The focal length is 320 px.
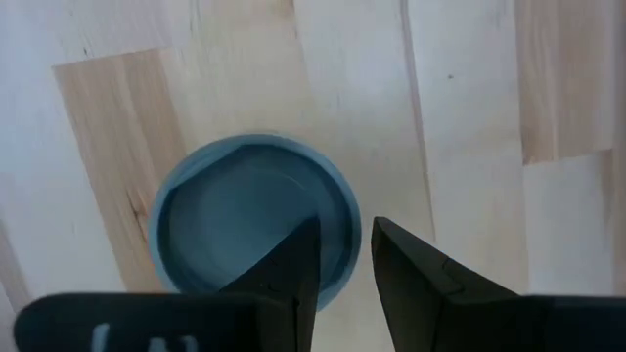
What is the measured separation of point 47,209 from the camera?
0.124 metres

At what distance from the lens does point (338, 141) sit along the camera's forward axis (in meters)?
0.130

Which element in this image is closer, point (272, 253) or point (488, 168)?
point (272, 253)

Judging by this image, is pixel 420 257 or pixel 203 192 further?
pixel 203 192

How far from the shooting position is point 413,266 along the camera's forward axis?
0.228 feet

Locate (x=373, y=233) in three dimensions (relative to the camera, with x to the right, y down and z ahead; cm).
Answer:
(1.8, 1.8, 10.2)

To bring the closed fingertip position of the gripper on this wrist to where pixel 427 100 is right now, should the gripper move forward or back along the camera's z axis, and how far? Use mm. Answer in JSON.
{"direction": "forward", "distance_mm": 23}

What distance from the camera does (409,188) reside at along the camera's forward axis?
0.447 feet

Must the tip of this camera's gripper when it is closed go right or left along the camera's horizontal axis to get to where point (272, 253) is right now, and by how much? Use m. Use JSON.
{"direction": "left", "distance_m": 0.021}

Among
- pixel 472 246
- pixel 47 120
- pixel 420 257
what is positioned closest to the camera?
pixel 420 257

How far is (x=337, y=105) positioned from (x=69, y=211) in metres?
0.116

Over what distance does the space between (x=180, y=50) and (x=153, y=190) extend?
0.056m

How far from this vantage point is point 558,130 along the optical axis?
13.9cm

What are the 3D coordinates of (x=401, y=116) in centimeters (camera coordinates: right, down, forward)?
(3.5, -2.5, 13.2)

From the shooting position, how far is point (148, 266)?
13.0 cm

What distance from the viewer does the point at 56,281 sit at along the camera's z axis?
0.128 meters

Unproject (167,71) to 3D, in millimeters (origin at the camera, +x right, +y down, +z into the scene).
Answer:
(-57, -41, 121)

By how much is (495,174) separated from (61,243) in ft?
0.607

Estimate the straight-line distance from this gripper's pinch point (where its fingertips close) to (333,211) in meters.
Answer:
0.018

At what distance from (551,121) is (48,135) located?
20.8cm

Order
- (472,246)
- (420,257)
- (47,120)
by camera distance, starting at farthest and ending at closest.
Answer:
(472,246)
(47,120)
(420,257)

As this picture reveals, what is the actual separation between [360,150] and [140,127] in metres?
0.088

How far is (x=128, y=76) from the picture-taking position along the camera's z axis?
0.120 meters

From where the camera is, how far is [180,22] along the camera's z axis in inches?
4.67

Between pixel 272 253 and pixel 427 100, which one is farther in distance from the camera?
pixel 427 100

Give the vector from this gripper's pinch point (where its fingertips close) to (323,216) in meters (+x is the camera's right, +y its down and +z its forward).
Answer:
(-0.008, -0.003, 0.016)
